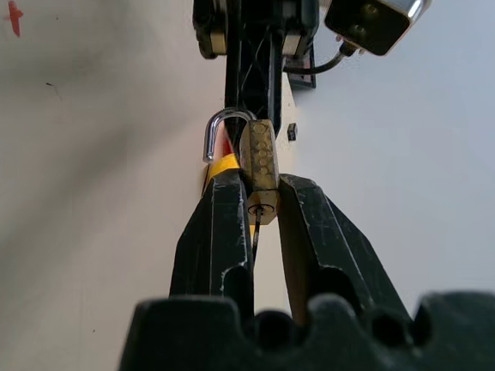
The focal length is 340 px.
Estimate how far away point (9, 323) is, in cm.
14.8
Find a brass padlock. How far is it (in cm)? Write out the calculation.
Pixel: (258, 149)
Edges: (255, 121), (264, 224)
Size in pixels = sqrt((264 - 255)^2 + (224 - 121)^2) = 103 px
Actual size: about 3.6 cm
Depth = focal length * actual size / size in pixels = 340 * 3.6 / 103 = 11.9 cm
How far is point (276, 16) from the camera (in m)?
0.158
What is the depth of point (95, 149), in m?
0.206
